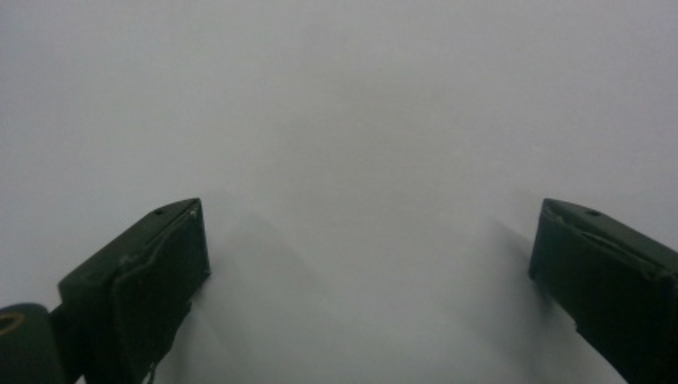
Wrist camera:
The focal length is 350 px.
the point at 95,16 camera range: 5.8 inches
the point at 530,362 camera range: 3.7 inches
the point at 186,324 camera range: 3.8 inches
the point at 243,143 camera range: 4.8 inches
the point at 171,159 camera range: 4.7 inches
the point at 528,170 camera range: 4.6 inches
